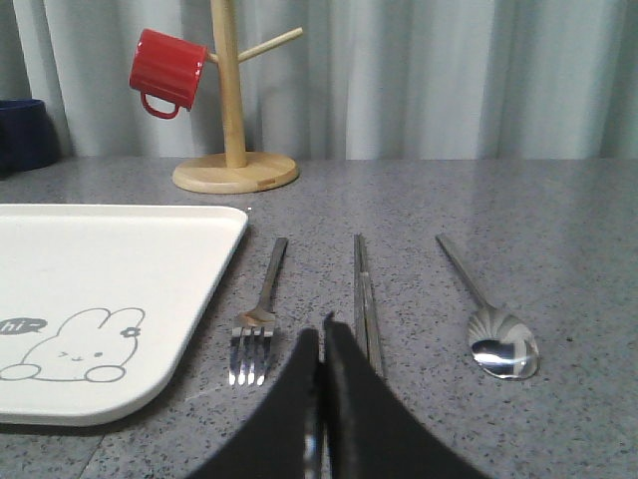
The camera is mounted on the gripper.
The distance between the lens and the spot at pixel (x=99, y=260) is 0.383 metres.
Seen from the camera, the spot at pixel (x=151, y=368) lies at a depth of 0.264 metres.
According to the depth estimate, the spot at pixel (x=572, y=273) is 0.361 metres from the camera.
